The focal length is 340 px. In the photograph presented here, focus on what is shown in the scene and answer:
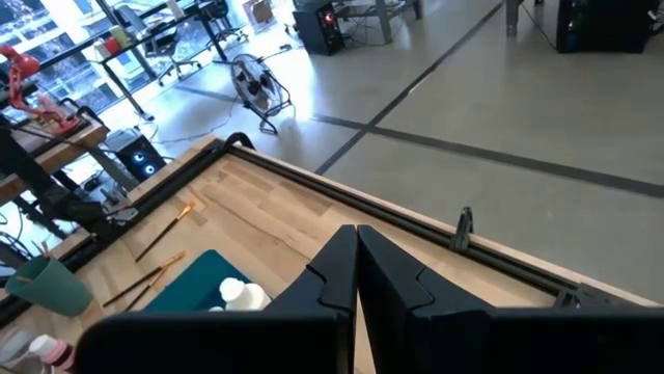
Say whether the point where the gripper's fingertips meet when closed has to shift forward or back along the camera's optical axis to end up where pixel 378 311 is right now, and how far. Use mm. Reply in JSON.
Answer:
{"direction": "back", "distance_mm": 28}

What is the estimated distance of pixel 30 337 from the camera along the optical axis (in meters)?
0.653

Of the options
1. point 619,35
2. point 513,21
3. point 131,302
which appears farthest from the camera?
point 513,21

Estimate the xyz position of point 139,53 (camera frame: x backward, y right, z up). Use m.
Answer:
(-4.396, -2.505, 1.721)

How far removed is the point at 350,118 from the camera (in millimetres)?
2563

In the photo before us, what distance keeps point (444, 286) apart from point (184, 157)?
3.477ft

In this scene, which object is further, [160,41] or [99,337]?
[160,41]

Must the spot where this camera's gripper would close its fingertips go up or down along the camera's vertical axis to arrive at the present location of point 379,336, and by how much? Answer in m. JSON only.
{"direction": "down", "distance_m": 0.018}

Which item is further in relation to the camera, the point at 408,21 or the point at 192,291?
the point at 408,21

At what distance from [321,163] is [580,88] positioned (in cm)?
163.0

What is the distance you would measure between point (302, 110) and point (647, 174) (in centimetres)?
227.6

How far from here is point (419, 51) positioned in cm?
303.3

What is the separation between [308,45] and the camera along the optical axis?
378.9 centimetres

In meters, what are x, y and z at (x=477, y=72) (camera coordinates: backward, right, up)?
(-2.474, 1.085, 0.828)

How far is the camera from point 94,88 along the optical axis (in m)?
3.978

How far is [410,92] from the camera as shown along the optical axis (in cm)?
256.2

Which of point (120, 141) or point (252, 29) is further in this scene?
point (252, 29)

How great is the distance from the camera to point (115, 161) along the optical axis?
87.23 inches

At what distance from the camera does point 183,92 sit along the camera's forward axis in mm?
4369

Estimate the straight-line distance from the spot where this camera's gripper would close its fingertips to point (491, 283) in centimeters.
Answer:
41.8

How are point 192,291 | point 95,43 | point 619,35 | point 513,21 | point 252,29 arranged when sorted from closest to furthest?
point 192,291 < point 619,35 < point 513,21 < point 95,43 < point 252,29

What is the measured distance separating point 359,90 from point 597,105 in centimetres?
161.9

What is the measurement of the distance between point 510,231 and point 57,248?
63.09 inches

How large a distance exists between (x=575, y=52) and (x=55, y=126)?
3.132 metres

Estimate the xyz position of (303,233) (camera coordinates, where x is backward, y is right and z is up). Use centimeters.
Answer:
(-63.8, -5.1, -9.1)

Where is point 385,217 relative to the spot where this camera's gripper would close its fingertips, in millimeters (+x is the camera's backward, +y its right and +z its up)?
(-480, 85, -38)

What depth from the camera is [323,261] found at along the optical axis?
0.256ft
